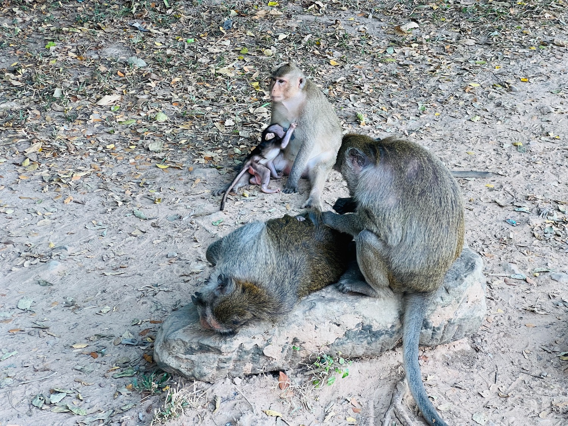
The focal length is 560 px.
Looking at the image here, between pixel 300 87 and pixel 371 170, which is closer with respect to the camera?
pixel 371 170

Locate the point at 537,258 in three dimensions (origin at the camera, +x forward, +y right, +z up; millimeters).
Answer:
(5348, 2441, -437)

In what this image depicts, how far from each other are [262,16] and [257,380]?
739 centimetres

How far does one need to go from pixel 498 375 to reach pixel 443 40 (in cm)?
663

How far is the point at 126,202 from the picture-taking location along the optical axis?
241 inches

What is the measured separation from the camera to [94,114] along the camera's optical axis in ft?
24.8

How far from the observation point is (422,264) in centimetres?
380

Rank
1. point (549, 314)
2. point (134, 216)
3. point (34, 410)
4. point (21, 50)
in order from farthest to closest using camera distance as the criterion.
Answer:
point (21, 50), point (134, 216), point (549, 314), point (34, 410)

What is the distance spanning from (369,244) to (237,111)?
454 centimetres

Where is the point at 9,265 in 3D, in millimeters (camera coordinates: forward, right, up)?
(5148, -2542, -487)

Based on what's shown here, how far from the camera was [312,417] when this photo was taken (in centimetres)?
381

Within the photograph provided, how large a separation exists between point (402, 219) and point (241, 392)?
1620 millimetres

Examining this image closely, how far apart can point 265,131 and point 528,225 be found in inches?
120

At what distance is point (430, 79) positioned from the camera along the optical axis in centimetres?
848

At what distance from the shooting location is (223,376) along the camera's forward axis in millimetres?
3846

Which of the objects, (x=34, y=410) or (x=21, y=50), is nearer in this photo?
(x=34, y=410)

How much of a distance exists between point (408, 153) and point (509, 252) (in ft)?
7.19

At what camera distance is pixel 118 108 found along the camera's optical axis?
7688mm

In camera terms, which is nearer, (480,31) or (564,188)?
(564,188)

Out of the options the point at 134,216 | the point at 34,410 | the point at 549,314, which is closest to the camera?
the point at 34,410

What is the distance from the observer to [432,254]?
3.79m

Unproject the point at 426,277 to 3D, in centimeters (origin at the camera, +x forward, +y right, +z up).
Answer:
(383, 98, -44)

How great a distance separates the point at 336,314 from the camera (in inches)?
153
